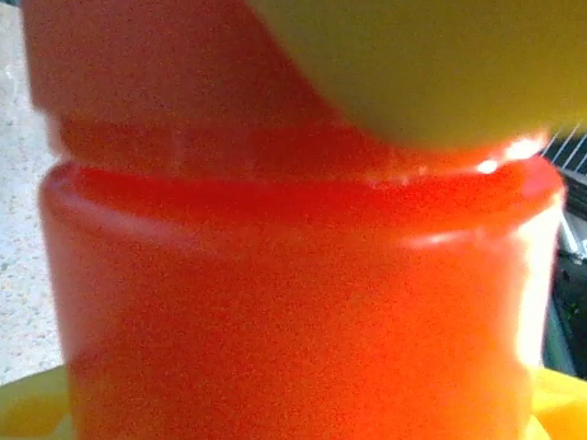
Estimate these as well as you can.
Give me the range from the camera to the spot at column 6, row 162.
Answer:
It's roughly 424 mm from the lens.
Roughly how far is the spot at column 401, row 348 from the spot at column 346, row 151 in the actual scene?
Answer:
19 mm or so.
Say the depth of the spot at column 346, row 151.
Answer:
Its depth is about 46 mm.
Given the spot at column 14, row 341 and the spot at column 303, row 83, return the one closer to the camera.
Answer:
Pretty sure it's the spot at column 303, row 83.
